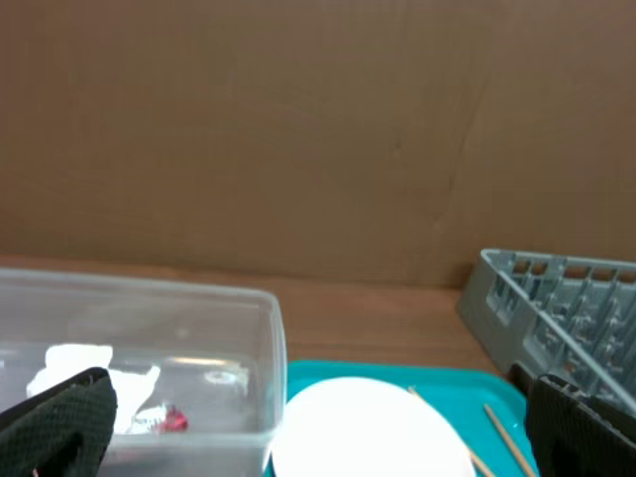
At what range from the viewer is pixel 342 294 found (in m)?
0.67

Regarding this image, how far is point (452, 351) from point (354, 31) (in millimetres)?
443

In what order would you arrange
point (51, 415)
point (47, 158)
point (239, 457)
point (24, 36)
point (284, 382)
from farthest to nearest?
point (47, 158)
point (24, 36)
point (284, 382)
point (239, 457)
point (51, 415)

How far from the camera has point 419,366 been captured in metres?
0.55

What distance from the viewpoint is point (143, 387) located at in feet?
1.22

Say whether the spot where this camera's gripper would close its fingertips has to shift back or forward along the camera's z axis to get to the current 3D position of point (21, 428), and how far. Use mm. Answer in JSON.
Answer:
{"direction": "back", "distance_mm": 28}

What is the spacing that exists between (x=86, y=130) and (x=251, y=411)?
41.7cm

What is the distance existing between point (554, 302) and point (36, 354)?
0.73m

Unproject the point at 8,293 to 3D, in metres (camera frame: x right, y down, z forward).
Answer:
(-0.293, 0.052, 0.408)

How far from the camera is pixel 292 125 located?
0.59 meters

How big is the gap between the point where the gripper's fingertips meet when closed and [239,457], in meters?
0.24

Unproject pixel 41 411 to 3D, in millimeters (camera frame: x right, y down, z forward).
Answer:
(-46, 29, 72)

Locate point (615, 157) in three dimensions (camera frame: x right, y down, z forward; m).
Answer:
(0.471, -0.129, 0.669)

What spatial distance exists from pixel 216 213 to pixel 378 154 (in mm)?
251

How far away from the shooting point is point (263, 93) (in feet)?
1.86

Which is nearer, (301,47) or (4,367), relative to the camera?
(4,367)

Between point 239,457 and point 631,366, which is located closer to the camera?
point 239,457

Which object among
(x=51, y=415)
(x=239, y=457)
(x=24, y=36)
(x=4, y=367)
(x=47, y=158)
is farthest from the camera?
(x=47, y=158)

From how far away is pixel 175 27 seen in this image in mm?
523

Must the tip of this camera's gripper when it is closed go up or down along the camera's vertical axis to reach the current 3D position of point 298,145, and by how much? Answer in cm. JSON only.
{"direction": "up", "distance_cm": 16.4}

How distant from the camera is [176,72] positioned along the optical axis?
0.55 m

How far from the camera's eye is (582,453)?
7.6 centimetres

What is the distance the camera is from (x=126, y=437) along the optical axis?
0.28m

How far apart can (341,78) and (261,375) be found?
1.261 feet

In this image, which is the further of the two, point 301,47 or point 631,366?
point 631,366

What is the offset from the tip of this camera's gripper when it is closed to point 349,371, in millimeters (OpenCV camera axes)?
(36, 120, 401)

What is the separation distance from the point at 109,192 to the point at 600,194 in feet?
2.50
